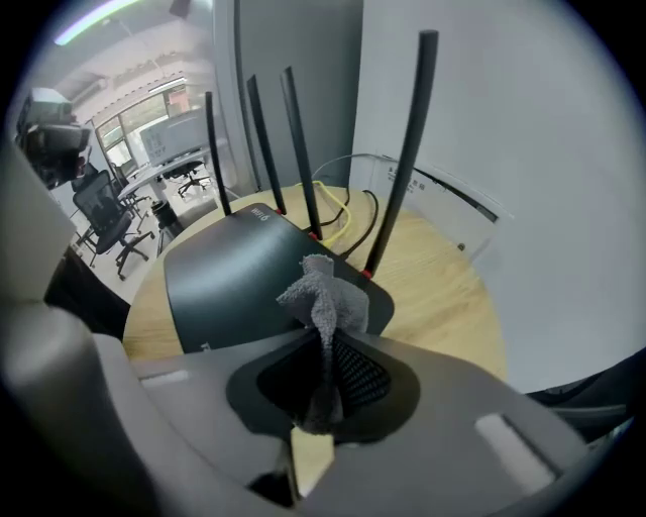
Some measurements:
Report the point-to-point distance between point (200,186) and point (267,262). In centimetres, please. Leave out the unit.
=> 298.3
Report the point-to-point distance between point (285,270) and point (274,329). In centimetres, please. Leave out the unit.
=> 5.9
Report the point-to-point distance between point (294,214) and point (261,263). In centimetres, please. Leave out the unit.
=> 16.0
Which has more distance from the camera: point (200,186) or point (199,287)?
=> point (200,186)
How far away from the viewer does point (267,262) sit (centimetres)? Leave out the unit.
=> 15.5
